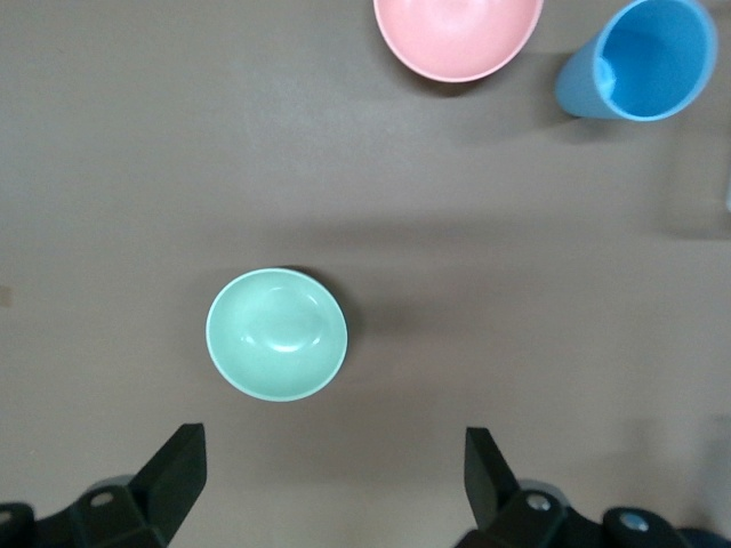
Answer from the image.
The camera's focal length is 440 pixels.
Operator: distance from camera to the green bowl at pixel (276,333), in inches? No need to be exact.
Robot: about 19 inches
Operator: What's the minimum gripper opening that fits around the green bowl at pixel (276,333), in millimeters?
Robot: about 138 millimeters
